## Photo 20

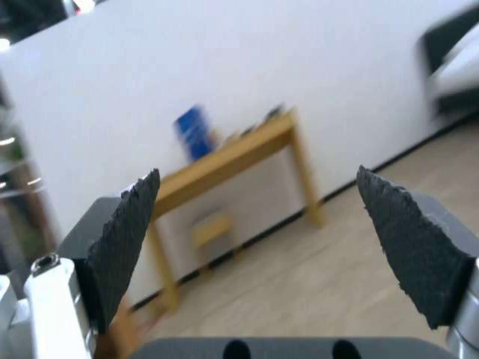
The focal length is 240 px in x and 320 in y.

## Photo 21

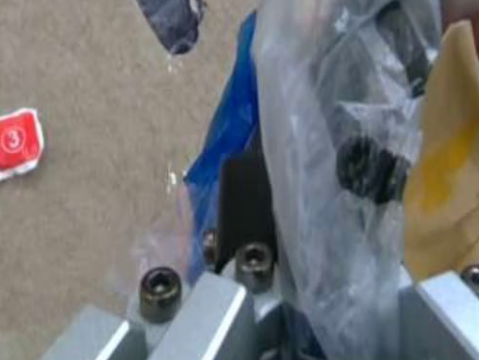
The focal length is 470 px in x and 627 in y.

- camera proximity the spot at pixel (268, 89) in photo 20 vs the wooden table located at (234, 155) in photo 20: The wooden table located at (234, 155) in photo 20.
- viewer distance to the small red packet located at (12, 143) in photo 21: 0.41 meters.
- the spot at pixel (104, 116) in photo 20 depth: 2.20 meters.
